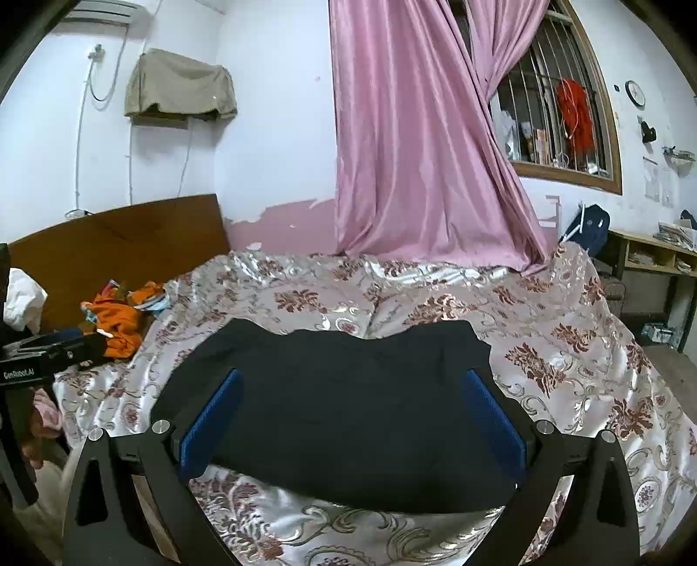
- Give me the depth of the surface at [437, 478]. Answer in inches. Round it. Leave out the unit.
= 9
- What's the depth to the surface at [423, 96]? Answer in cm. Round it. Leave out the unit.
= 103
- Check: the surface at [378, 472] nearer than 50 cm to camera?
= Yes
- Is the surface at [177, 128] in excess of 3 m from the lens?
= No
